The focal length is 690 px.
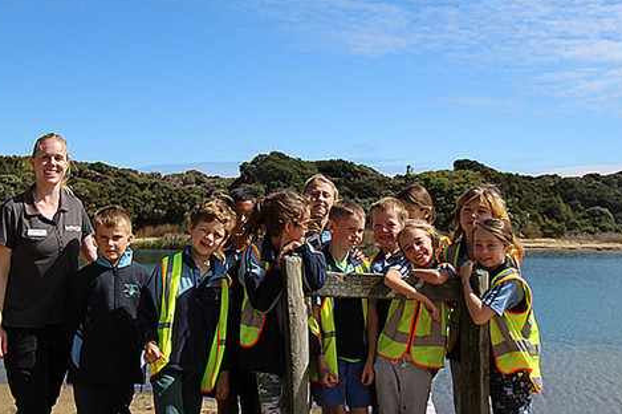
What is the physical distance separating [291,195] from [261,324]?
2.55 feet

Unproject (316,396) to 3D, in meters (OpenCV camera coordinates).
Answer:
(0.03, 1.17, 4.18)

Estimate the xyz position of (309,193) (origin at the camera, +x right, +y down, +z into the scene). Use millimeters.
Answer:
(-8, -89, 4583)

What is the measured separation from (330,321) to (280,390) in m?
0.51

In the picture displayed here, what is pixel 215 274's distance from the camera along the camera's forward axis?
4028mm

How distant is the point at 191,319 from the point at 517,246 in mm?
2029

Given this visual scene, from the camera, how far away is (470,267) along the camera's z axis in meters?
4.00

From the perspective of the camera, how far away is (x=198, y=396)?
393cm

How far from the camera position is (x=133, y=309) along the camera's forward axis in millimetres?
3903

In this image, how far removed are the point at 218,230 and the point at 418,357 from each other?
1.40 m

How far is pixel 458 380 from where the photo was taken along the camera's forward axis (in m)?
4.52

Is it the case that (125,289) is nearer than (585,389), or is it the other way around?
(125,289)

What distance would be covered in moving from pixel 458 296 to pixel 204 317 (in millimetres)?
1490

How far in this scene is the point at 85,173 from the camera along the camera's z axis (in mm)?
59720

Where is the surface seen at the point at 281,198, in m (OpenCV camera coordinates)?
(-0.17, -0.05, 4.06)

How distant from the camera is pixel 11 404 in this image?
860 cm

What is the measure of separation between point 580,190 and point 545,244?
25413 mm

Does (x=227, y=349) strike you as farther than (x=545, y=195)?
No

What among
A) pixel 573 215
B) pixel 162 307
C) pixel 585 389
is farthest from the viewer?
pixel 573 215

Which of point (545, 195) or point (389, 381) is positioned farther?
point (545, 195)

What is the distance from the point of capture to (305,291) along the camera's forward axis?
3.94m

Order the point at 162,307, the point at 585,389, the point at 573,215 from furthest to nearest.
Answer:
the point at 573,215 > the point at 585,389 > the point at 162,307

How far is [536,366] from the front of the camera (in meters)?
4.02
